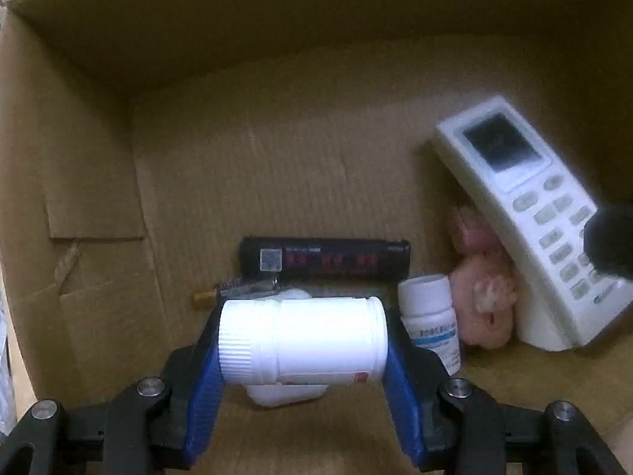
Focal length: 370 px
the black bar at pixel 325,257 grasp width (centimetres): 1.8
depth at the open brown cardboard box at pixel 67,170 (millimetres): 117
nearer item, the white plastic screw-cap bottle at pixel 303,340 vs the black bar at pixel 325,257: white plastic screw-cap bottle
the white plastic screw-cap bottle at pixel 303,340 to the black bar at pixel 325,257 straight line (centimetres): 7.4
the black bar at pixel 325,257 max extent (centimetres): 8.0
